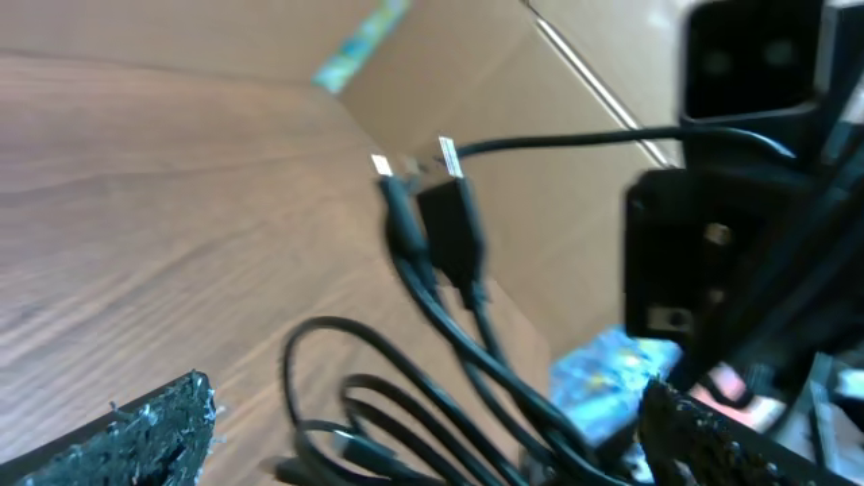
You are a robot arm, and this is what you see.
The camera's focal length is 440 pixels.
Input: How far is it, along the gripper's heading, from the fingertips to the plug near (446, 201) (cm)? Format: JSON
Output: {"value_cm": 5}
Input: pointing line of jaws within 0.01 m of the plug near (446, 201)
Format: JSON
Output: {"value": false}
